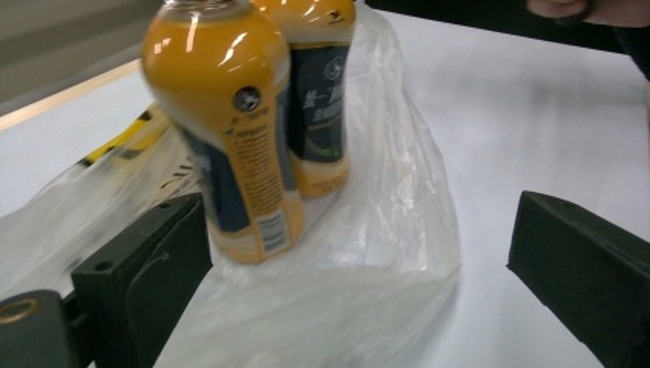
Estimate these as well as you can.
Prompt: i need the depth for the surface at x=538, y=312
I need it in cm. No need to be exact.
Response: 19 cm

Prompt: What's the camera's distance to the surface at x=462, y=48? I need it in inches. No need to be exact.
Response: 17 in

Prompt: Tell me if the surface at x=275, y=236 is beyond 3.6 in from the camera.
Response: Yes

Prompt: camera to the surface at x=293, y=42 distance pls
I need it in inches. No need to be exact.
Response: 7 in

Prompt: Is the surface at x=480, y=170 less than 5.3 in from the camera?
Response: No

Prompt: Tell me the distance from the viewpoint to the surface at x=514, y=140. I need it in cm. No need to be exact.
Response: 30 cm

